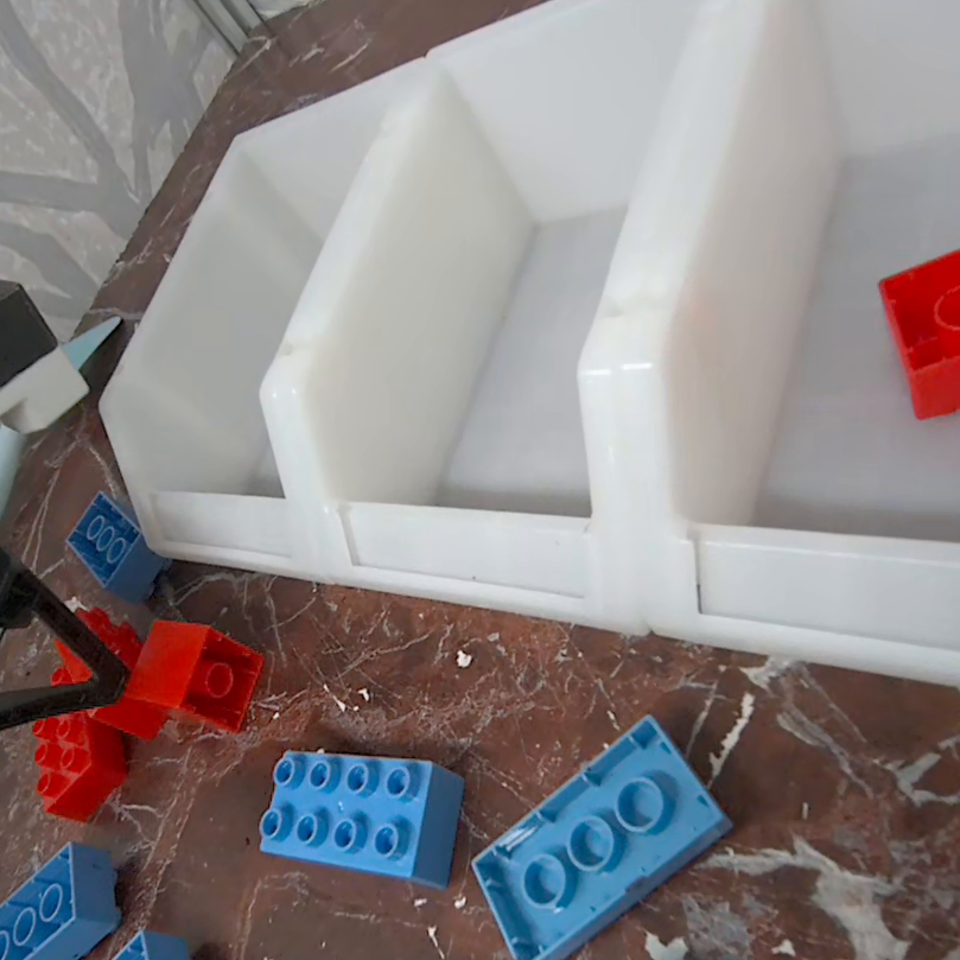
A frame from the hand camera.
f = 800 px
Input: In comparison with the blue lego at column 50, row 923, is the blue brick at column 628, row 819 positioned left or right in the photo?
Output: right
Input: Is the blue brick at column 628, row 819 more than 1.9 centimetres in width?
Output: yes
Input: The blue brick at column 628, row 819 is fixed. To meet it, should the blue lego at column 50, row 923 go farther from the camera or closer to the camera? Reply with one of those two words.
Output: closer
